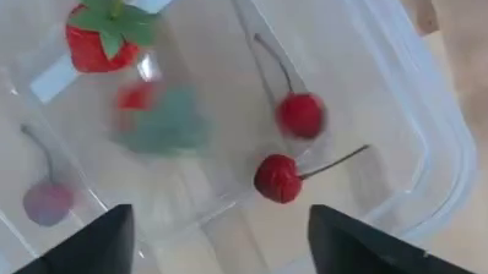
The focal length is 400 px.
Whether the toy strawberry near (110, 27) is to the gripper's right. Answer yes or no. no
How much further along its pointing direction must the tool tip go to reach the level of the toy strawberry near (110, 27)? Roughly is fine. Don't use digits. eight centimetres
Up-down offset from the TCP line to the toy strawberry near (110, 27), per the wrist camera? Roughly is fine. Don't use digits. five centimetres up
